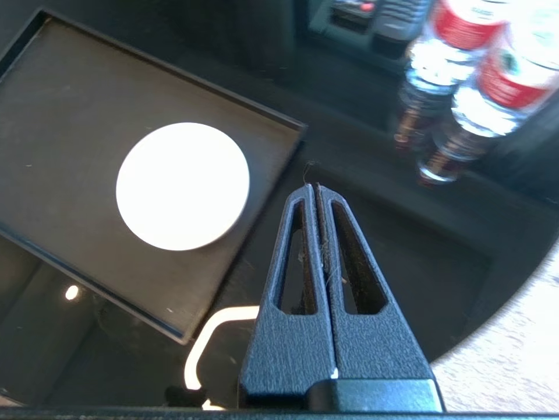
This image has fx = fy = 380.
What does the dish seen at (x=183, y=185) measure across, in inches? 4.9 in
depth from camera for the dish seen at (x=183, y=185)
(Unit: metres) 0.369 m
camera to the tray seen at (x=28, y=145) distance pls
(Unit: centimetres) 41.4 cm
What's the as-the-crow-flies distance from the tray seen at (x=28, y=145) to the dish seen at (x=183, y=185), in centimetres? 19.7 cm
